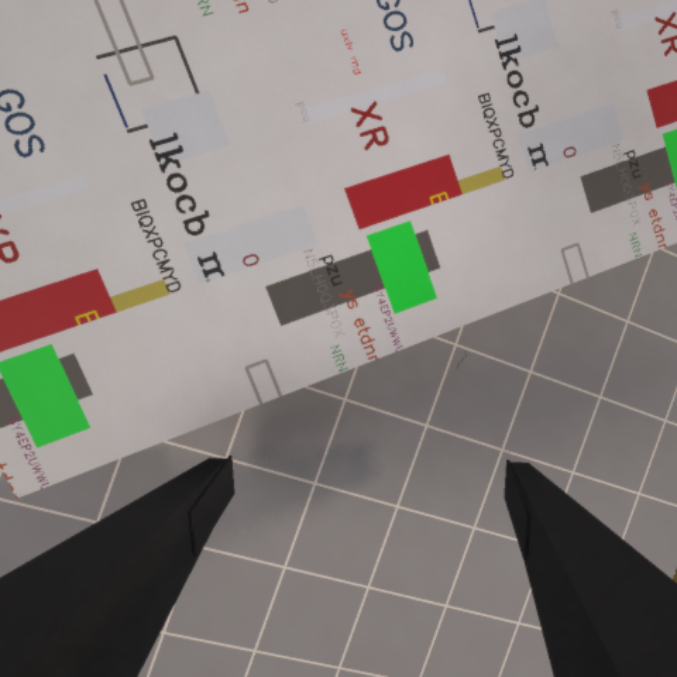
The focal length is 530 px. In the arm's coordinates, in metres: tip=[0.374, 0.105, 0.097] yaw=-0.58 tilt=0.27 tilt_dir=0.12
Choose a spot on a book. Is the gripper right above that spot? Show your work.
Book: pixel (339, 185)
Spot straight below the gripper: (360, 451)
Gap right in the picture ≈ -0.009 m
Gap up in the picture ≈ 0.072 m
Picture right, in the arm's axes = (cos(yaw), sin(yaw)) = (cos(-0.58), sin(-0.58)) = (0.836, -0.548)
Picture up, in the arm's axes = (-sin(yaw), cos(yaw)) = (0.548, 0.836)
Move = gap right * picture right + gap up * picture up = -0.009 * (0.836, -0.548) + 0.072 * (0.548, 0.836) = (0.032, 0.065) m
New position = tip + move = (0.374, 0.105) + (0.032, 0.065) = (0.406, 0.170) m
Distance to move = sqrt(0.032^2 + 0.065^2) = 0.072 m
Lined up (within 0.02 m)? 0.072 >= 0.02, so no
